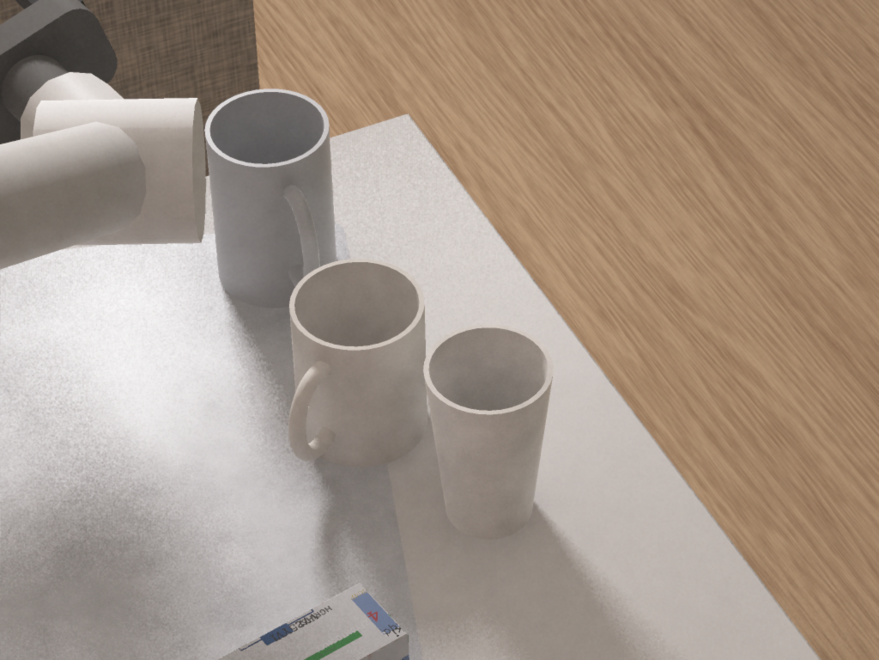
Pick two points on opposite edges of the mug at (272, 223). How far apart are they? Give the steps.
True size ≈ 13.5 cm
Edge pixels: (265, 89), (277, 306)
Size in the image = sqrt((277 - 265)^2 + (306 - 89)^2) = 217 px
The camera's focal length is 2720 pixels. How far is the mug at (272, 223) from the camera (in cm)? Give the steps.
Distance = focal length * true size / size in the image = 2720 * 13.5 / 217 = 169.2 cm
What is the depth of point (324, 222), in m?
1.678
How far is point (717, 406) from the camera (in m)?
2.488
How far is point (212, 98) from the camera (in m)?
2.180
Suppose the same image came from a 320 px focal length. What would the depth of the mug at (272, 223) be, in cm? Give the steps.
Distance = focal length * true size / size in the image = 320 * 13.5 / 217 = 19.9 cm
